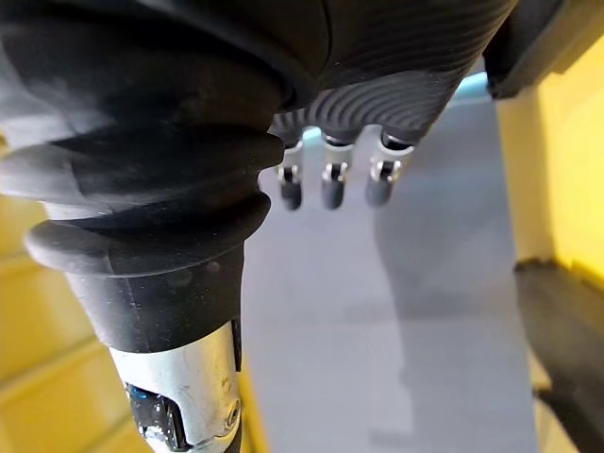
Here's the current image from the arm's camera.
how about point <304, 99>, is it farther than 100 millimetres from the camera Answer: no
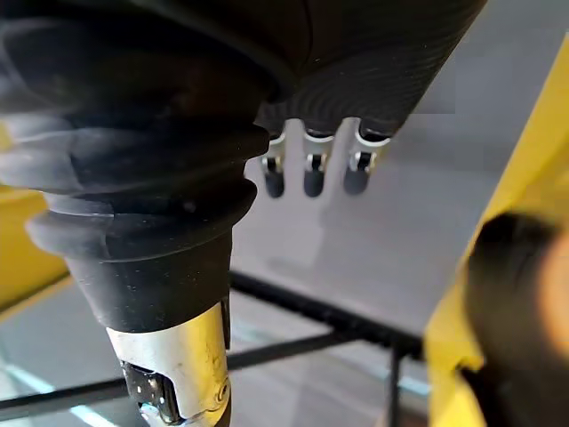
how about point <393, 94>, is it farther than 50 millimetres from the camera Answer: yes
